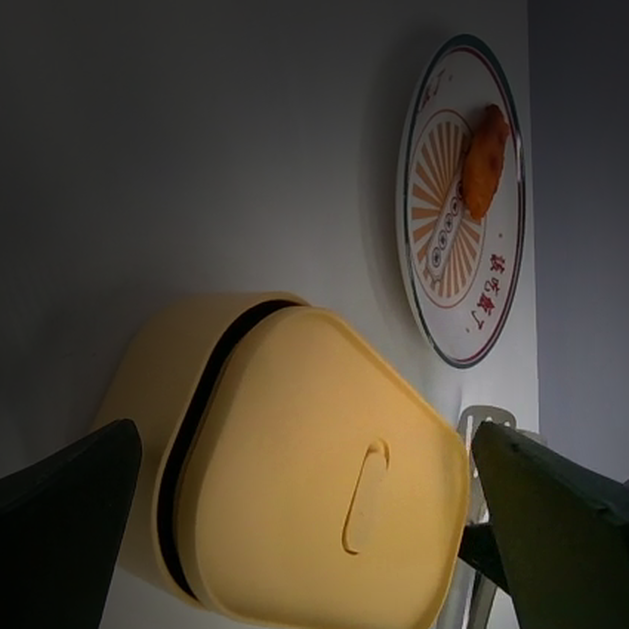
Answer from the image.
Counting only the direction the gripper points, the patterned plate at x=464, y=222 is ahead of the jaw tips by 0.248 metres.
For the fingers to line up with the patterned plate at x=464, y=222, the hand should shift 0.101 metres to the right.
